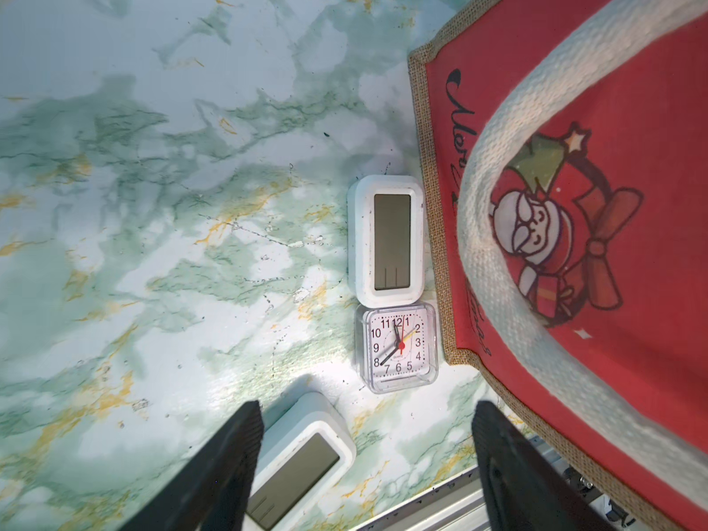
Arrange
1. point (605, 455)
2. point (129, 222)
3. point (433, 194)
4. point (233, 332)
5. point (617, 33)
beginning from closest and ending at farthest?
point (617, 33) < point (605, 455) < point (129, 222) < point (233, 332) < point (433, 194)

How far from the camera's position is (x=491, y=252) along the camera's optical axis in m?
0.122

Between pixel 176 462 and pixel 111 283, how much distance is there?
0.122 metres

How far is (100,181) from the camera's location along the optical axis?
179 mm

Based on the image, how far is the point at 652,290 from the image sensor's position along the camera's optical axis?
0.353 ft

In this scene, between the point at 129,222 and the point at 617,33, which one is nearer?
the point at 617,33

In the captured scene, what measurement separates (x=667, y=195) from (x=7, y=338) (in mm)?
322

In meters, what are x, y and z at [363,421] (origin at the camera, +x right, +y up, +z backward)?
(0.009, -0.123, -0.259)

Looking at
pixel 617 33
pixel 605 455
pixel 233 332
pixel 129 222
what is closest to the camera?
pixel 617 33

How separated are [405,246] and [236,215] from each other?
0.121 meters

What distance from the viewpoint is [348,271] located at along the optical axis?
232 millimetres

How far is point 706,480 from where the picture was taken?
3.36 inches

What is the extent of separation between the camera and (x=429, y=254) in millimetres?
260

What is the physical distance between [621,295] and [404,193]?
13.2 cm

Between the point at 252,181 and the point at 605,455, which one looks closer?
the point at 605,455

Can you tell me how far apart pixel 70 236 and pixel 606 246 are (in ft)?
0.908

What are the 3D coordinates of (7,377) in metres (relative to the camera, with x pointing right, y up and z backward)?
(-0.199, -0.060, -0.180)

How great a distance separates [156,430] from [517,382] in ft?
0.814

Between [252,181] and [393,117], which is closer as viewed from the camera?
[252,181]

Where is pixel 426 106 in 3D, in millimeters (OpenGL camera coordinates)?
(58, 119, -231)

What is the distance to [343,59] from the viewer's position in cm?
21.3

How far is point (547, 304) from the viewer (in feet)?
0.481

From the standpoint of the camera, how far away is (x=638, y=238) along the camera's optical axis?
109 millimetres
